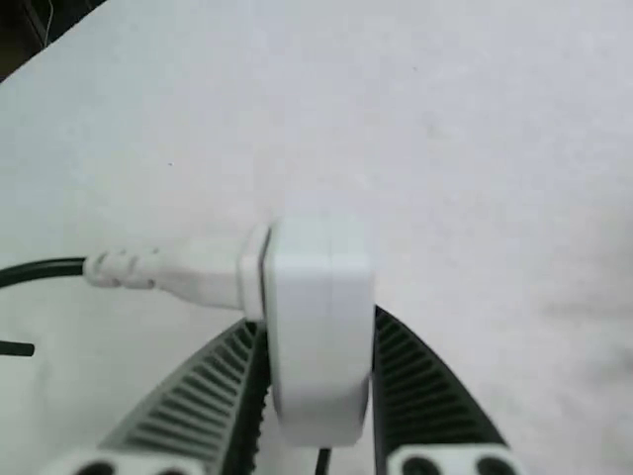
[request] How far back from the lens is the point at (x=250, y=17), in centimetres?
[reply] 20.0 centimetres or so.
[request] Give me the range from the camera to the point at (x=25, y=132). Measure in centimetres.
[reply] It's 22.6 centimetres away.
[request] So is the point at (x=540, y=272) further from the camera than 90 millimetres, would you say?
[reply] Yes.
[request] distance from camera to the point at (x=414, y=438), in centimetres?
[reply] Around 8.5 centimetres.
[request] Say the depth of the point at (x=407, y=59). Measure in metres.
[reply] Roughly 0.179 metres.
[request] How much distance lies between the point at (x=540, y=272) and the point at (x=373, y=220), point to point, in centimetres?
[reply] About 6.2 centimetres.
